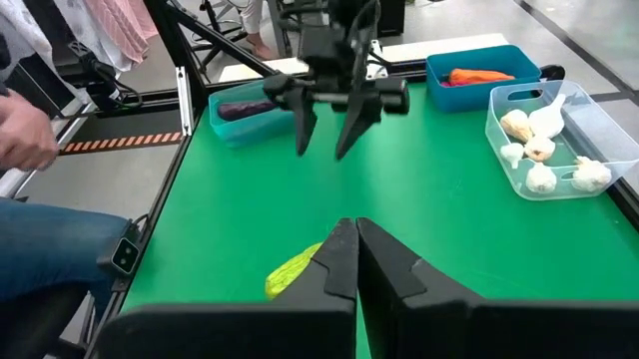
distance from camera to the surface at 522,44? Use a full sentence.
From the viewpoint of this photo, the surface at 522,44 is 234.2cm away.

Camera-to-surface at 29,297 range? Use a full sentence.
In this image, the depth of the surface at 29,297 is roughly 73.1cm.

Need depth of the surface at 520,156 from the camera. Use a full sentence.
Relative to the camera, the surface at 520,156 sits at a depth of 52.2cm.

